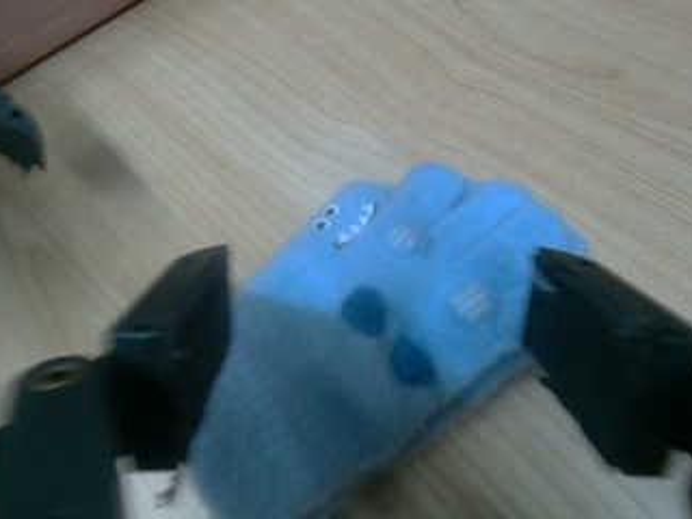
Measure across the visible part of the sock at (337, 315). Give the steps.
True span: about 7.0 cm
Opposite edges: (278, 256), (445, 422)
Apparent span = sqrt((445 - 278)^2 + (422 - 256)^2) = 235 px
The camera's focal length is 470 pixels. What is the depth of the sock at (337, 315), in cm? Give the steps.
Distance = focal length * true span / apparent span = 470 * 7.0 / 235 = 14.0 cm
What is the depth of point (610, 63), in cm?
20.0
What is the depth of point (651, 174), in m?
0.172
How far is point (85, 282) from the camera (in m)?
0.177
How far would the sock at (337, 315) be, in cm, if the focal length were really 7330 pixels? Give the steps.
Distance = focal length * true span / apparent span = 7330 * 7.0 / 235 = 218.3 cm
